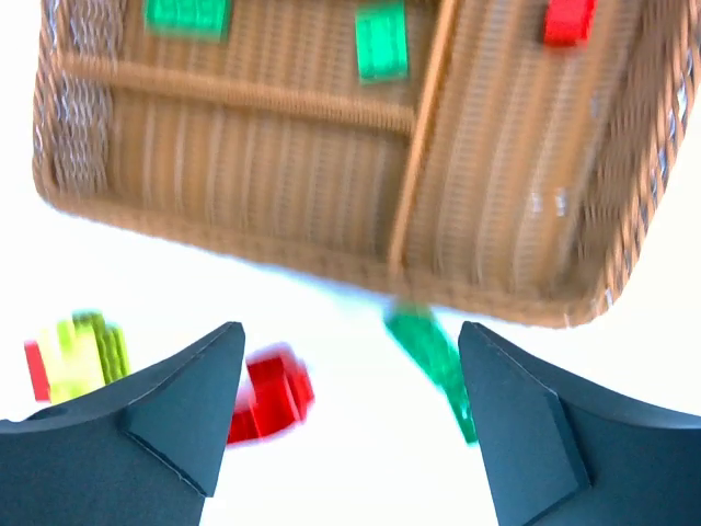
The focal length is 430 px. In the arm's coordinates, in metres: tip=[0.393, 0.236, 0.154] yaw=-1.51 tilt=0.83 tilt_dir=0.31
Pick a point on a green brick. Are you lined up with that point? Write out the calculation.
Green brick: at (380, 24)
Spot straight below the gripper: (399, 294)
Offset right in the picture ≈ -0.016 m
Offset up in the picture ≈ 0.168 m
Picture right, in the arm's axes = (cos(yaw), sin(yaw)) = (cos(-1.51), sin(-1.51)) = (0.061, -0.998)
Picture up, in the arm's axes = (-sin(yaw), cos(yaw)) = (0.998, 0.061)
Move = offset right · picture right + offset up · picture up = -0.016 · (0.061, -0.998) + 0.168 · (0.998, 0.061) = (0.167, 0.026) m
Goal = tip + move = (0.393, 0.236) + (0.167, 0.026) = (0.560, 0.262) m
Length of the move = √(0.167² + 0.026²) = 0.169 m
Lined up (within 0.02 m)? 0.169 ≥ 0.02, so no
